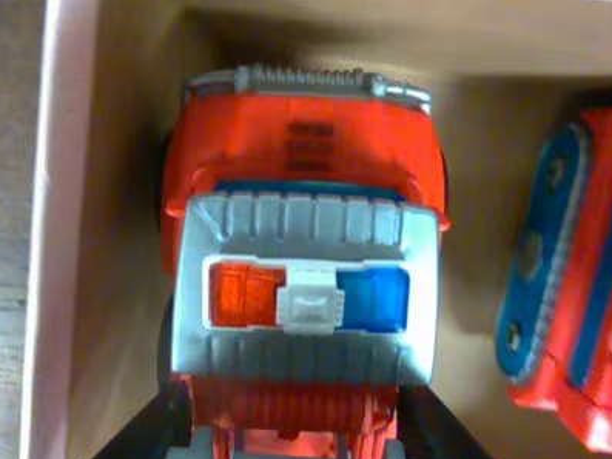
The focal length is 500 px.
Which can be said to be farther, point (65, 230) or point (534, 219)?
point (534, 219)

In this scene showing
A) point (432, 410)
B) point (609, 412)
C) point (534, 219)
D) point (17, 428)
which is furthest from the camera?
point (17, 428)

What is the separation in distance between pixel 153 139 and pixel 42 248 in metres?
0.042

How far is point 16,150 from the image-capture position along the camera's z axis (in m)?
0.178

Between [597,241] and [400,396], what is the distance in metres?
0.087

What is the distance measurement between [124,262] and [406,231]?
0.198 feet

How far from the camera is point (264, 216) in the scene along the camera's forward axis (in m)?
0.086

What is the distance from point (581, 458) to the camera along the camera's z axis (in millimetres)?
191

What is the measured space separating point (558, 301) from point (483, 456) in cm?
9.7

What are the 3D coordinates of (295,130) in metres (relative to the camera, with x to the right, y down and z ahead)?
(-0.002, -0.019, 0.097)

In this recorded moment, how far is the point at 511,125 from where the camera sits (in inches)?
6.68

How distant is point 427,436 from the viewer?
2.91 inches

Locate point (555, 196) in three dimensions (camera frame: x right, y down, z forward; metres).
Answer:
(0.076, -0.010, 0.157)

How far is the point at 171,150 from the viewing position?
0.329 ft

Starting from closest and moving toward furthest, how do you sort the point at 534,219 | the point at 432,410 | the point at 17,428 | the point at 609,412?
the point at 432,410
the point at 609,412
the point at 534,219
the point at 17,428

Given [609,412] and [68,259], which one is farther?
[609,412]

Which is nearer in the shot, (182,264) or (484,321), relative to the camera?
(182,264)

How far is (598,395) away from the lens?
0.443 feet

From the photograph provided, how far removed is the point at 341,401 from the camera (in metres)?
0.093

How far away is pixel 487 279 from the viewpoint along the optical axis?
0.590 ft

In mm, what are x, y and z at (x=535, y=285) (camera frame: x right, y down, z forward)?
(71, 17, 158)

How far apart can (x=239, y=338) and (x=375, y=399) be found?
1.10 inches
